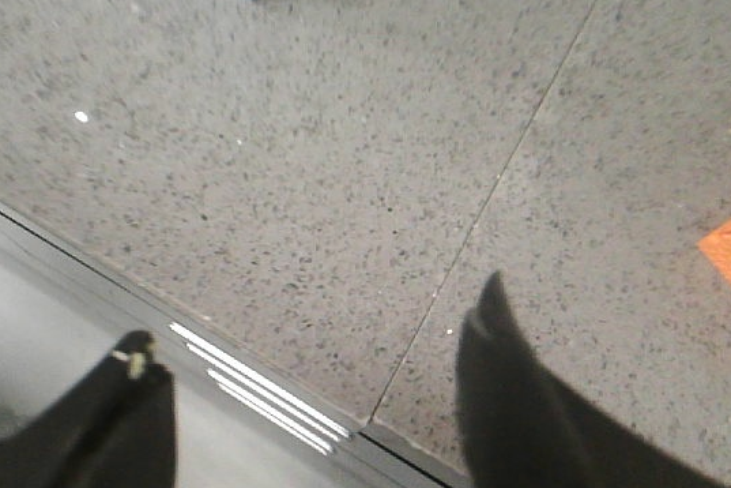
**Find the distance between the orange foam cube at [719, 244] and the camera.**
0.276m

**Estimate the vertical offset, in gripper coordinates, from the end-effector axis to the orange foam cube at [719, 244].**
down 0.046m

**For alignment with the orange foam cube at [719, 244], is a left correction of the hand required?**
no

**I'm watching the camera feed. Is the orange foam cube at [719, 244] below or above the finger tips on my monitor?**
above

